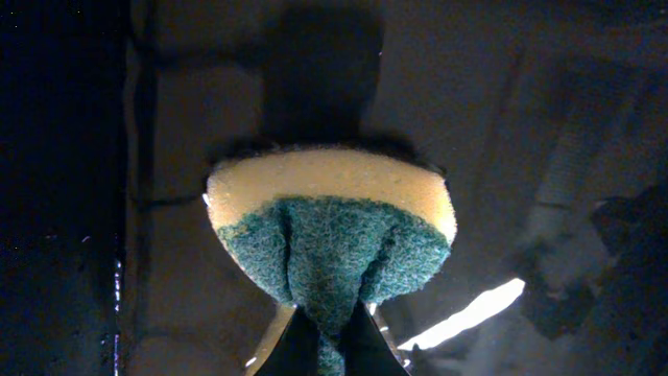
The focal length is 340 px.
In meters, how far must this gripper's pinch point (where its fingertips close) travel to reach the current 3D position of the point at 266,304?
0.021

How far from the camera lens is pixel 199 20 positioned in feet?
0.243

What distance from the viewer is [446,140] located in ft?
0.287

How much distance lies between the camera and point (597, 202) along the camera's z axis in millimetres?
96

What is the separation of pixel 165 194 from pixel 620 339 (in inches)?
6.05

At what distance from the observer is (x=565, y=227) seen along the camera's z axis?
9.9 centimetres

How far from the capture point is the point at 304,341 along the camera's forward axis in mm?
67

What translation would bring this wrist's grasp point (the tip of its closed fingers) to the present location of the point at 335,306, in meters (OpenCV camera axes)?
(0.001, -0.006, -0.015)

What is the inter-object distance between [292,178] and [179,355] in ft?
0.239

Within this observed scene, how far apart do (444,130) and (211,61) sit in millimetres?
59

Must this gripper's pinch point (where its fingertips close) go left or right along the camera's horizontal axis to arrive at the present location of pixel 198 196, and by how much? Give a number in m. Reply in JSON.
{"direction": "left", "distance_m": 0.035}

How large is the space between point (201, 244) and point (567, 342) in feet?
0.406

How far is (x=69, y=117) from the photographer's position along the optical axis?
0.208 feet

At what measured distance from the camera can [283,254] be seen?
0.272 ft

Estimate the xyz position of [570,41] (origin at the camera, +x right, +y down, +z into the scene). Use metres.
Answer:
(0.056, -0.035, 0.080)

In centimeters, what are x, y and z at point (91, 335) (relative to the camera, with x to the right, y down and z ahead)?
(-6.1, 3.7, 8.4)

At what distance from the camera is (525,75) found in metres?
0.083

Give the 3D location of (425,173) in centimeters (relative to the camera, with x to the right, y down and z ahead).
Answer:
(2.3, -0.4, 8.7)

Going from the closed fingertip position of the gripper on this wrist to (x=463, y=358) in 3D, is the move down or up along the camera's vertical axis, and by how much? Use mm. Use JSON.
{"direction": "down", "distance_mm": 24}

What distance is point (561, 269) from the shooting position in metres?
0.104

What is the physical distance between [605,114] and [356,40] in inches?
2.68

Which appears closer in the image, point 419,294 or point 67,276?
point 67,276

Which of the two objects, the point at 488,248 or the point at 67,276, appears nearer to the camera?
the point at 67,276

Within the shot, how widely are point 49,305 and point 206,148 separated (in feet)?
0.149

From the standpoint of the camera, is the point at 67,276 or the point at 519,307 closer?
the point at 67,276
